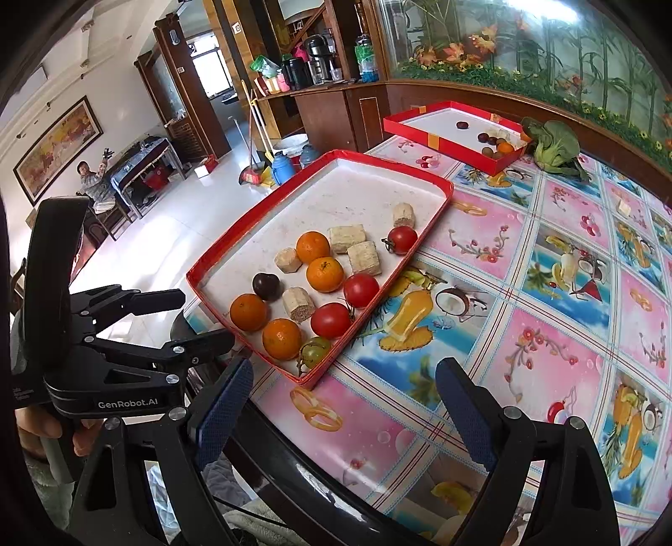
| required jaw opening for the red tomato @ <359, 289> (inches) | 1.1 |
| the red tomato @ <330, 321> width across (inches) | 1.3 |
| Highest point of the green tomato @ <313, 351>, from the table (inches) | 1.1 |
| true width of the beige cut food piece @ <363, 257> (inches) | 1.0 |
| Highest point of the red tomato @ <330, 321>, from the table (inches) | 1.1 |
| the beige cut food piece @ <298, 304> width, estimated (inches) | 1.0 |
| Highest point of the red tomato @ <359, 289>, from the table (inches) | 1.1 |
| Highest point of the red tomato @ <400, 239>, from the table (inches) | 1.2 |
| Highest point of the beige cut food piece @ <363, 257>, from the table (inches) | 1.4 |
